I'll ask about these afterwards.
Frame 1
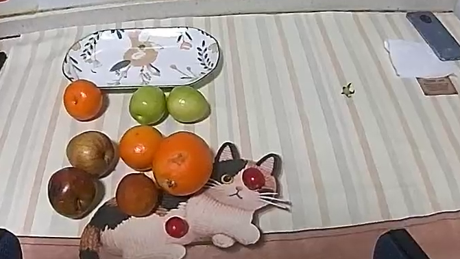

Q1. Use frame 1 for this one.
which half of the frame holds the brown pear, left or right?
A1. left

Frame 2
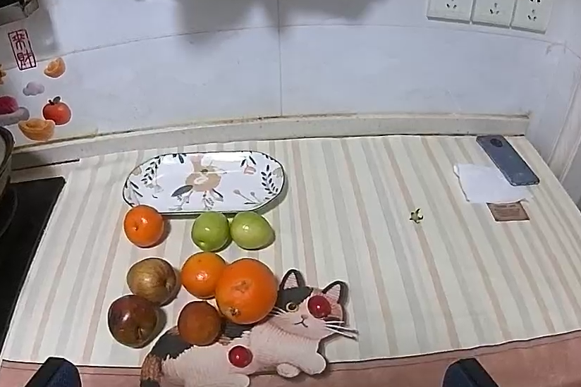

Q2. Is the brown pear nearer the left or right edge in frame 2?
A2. left

